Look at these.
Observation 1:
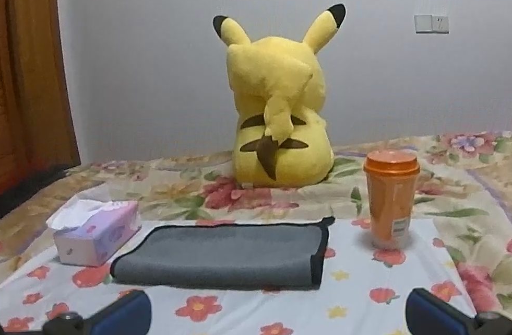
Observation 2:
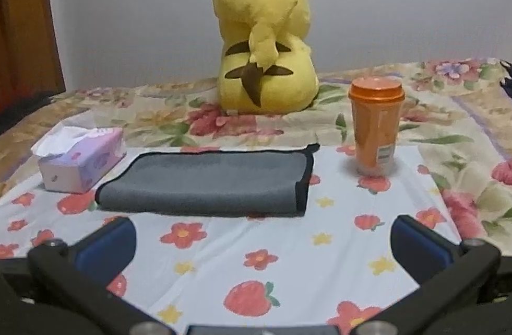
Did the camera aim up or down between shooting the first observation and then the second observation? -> down
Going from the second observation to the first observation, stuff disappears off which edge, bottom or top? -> bottom
